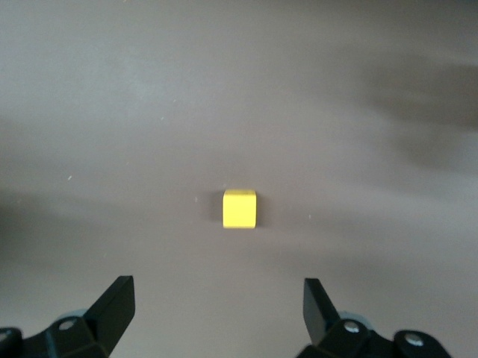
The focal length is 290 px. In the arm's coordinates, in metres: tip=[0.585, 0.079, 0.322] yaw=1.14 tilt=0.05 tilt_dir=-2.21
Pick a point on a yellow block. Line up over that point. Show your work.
Yellow block: at (240, 203)
Going straight down, the gripper lands at: (241, 201)
Gap right in the image ≈ -0.002 m
Gap up in the image ≈ -0.003 m
Image right, in the arm's axes = (cos(yaw), sin(yaw)) = (cos(1.14), sin(1.14)) = (0.418, 0.909)
Image up, in the arm's axes = (-sin(yaw), cos(yaw)) = (-0.909, 0.418)
Move = gap right × image right + gap up × image up = -0.002 × (0.418, 0.909) + (-0.003) × (-0.909, 0.418) = (0.002, -0.003) m
Target = tip + move = (0.585, 0.079) + (0.002, -0.003) = (0.587, 0.076) m
Length of the move = √(0.002² + (-0.003)²) = 0.004 m
Already lined up (within 0.02 m)? 0.004 < 0.02, so yes
